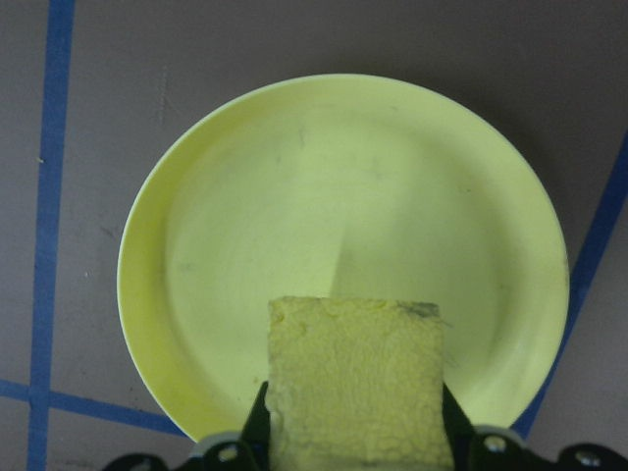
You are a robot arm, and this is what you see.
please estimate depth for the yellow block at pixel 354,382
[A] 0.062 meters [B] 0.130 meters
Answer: [B] 0.130 meters
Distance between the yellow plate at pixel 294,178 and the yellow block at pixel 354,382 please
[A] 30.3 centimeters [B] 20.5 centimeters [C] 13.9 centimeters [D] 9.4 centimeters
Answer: [D] 9.4 centimeters
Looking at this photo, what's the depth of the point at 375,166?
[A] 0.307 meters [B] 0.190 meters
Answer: [B] 0.190 meters
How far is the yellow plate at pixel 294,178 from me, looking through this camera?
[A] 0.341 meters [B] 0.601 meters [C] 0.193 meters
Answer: [C] 0.193 meters
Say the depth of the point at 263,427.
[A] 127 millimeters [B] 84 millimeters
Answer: [A] 127 millimeters
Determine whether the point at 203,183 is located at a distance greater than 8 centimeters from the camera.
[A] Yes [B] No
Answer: [A] Yes
